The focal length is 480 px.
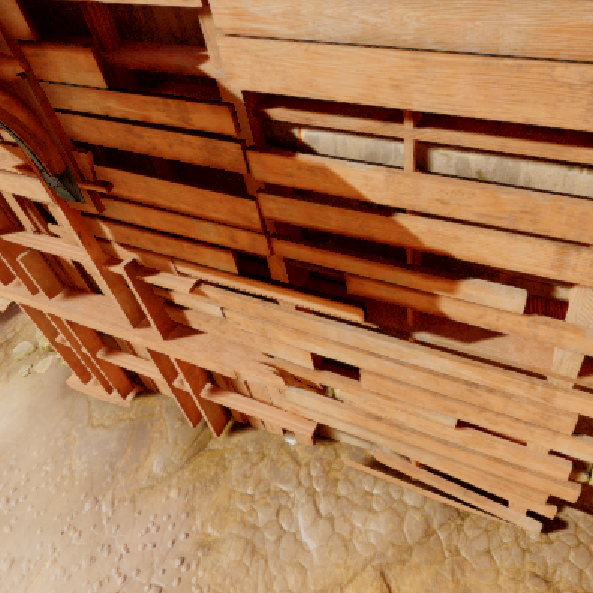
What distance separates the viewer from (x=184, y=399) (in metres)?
5.24

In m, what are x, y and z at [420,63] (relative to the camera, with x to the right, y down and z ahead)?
(0.44, -0.83, 1.55)

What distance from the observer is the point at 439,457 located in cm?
366

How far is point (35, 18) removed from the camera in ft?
9.09

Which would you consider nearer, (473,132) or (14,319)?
(473,132)

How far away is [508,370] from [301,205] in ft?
4.81

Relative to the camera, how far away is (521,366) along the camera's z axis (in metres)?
2.53

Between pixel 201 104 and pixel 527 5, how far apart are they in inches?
58.5

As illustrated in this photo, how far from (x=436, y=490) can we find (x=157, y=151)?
3546 millimetres

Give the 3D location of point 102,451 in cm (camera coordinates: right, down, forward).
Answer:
(-196, 155, 569)

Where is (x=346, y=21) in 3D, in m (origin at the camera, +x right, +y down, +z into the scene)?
(0.18, -0.98, 1.58)

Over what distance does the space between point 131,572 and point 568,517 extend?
3697mm

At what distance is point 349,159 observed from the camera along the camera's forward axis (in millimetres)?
2402

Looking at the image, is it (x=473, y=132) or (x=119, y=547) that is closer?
(x=473, y=132)

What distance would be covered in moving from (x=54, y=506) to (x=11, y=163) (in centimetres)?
355

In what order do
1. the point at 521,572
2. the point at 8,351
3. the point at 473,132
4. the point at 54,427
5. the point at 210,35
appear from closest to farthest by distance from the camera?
the point at 473,132, the point at 210,35, the point at 521,572, the point at 54,427, the point at 8,351

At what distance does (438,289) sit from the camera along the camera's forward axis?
7.73ft

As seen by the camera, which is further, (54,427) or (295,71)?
(54,427)

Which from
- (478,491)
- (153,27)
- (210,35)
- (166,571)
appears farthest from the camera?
(166,571)

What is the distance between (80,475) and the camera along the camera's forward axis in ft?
18.4

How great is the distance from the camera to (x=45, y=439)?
614cm

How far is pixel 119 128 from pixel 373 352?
6.48ft

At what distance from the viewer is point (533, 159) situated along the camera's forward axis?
175 centimetres
